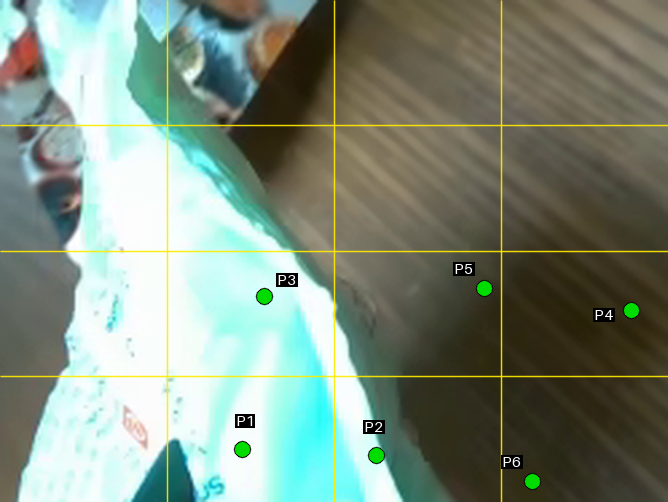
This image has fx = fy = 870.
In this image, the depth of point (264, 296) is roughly 8.4 cm.
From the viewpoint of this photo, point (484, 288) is 18.1 cm away.
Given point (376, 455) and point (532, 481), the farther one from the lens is point (532, 481).
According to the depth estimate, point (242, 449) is 7.8 cm from the camera.
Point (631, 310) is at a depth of 16.2 cm.
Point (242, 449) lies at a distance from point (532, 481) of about 11.1 cm.
